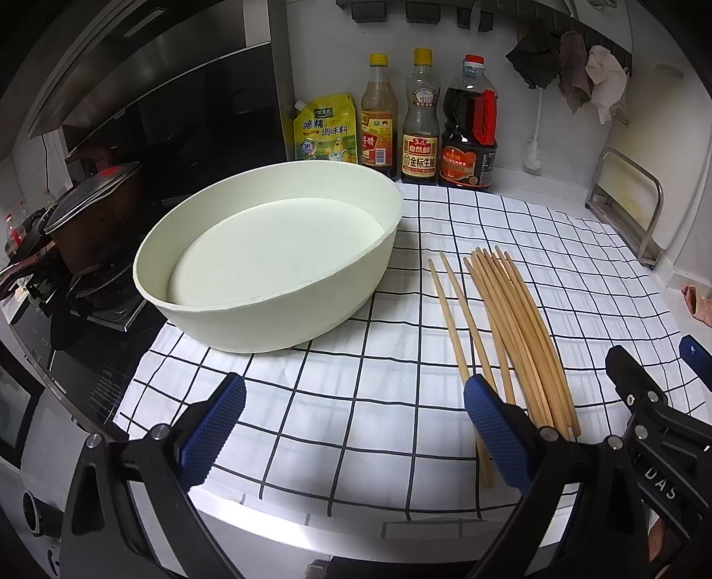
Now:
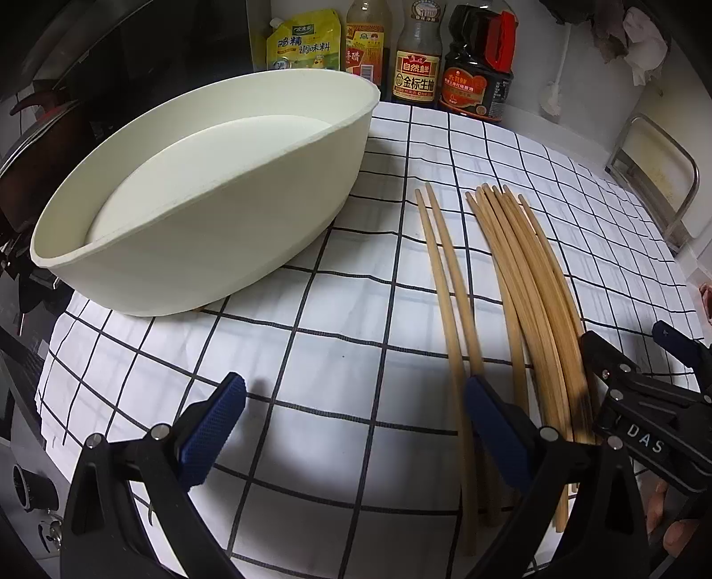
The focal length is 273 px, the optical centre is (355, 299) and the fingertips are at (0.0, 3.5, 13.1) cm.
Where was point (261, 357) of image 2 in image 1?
[342, 375]
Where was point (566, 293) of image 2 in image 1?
[539, 320]
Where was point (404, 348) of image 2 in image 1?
[431, 363]
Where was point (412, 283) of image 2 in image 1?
[432, 324]
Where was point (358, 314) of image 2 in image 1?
[400, 345]
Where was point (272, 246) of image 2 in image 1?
[343, 308]
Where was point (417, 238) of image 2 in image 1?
[432, 295]
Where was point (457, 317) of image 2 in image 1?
[462, 343]
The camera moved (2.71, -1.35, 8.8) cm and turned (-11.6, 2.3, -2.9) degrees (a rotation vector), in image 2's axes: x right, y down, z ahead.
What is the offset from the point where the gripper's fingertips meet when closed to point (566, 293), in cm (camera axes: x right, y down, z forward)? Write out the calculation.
Match in image 1: (539, 320)
Lens distortion: too large to triangulate
Estimated depth: about 15.2 cm
Right of the camera: about 15.1 cm
Down from the camera: about -0.4 cm
Offset = (right, down, depth) - fingertips = (15.1, -0.4, 15.2) - (0.0, 3.5, 13.1) = (15.1, -3.9, 2.1) cm
Between the fingers? no
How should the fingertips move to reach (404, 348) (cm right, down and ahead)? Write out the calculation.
Match in image 1: (431, 363)
Lens distortion: too large to triangulate
Estimated depth: about 13.4 cm
Right of the camera = (x - centre x) * depth / focal length = (404 - 355) * 13.4 / 273 = 2.4 cm
Down from the camera = (y - centre y) * depth / focal length = (348 - 299) * 13.4 / 273 = 2.4 cm
Offset = (right, down, depth) - fingertips = (2.4, 2.4, 13.4) - (0.0, 3.5, 13.1) = (2.4, -1.1, 0.3) cm
Between the fingers? maybe
